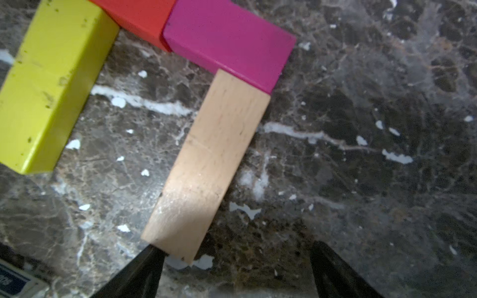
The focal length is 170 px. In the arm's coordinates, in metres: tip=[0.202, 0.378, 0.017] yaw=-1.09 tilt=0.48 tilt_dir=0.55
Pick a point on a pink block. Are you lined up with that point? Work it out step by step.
Pink block: at (214, 33)
Where the gripper would land: (237, 245)
Error right in the picture ~ -0.011 m
Error up in the picture ~ 0.105 m
Picture right, in the arm's axes = (cos(yaw), sin(yaw)) = (cos(-1.09), sin(-1.09)) = (0.462, -0.887)
Picture up, in the arm's axes = (-sin(yaw), cos(yaw)) = (0.887, 0.462)
Move = error right * picture right + error up * picture up = -0.011 * (0.462, -0.887) + 0.105 * (0.887, 0.462) = (0.088, 0.058) m
Target = tip + move = (0.202, 0.378) + (0.088, 0.058) = (0.290, 0.436) m
Length of the move = sqrt(0.088**2 + 0.058**2) = 0.105 m
Lined up (within 0.02 m)? 0.105 >= 0.02, so no
